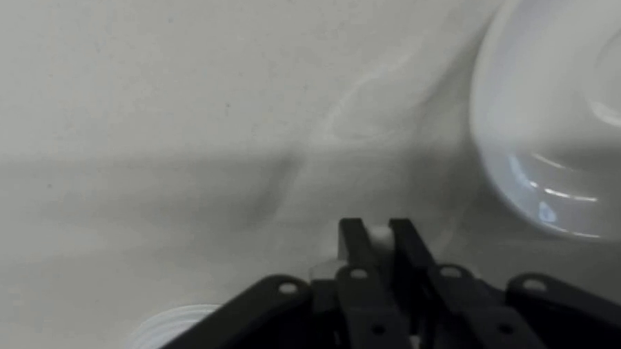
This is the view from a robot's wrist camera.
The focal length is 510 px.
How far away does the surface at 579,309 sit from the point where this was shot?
Approximately 11.3cm.
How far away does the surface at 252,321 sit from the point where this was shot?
Approximately 10.6cm.
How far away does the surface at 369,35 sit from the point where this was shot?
Approximately 16.6cm.
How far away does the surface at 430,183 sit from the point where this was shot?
Approximately 19.3cm.
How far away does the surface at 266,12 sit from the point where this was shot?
Approximately 16.2cm.
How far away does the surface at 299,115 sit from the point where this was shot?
Approximately 18.0cm.
